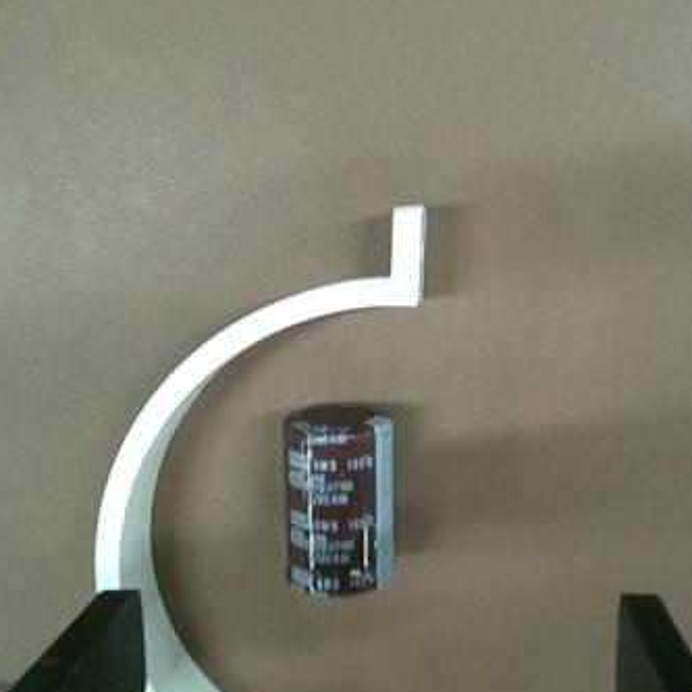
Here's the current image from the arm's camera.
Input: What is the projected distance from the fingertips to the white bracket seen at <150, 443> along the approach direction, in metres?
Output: 0.049m
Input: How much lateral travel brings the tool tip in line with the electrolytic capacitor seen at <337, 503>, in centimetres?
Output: left by 1.4cm
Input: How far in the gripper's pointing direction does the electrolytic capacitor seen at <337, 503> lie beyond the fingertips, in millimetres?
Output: 45mm
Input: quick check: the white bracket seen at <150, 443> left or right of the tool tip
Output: left
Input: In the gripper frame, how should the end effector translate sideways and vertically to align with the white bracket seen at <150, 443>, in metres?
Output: left by 0.063m, up by 0.029m
